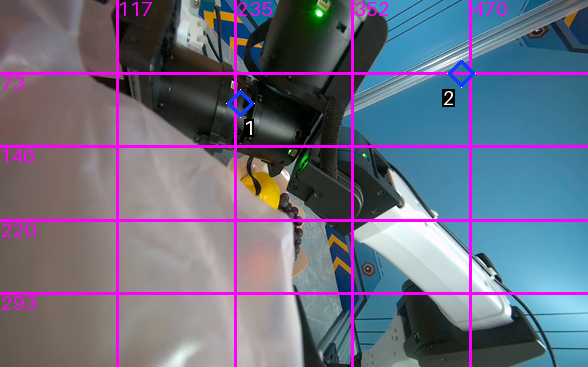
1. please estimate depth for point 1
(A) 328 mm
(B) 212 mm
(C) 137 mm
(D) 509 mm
(C) 137 mm
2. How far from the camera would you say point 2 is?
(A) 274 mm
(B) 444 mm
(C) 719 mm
(C) 719 mm
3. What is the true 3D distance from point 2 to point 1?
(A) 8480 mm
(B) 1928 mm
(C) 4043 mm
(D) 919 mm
(D) 919 mm
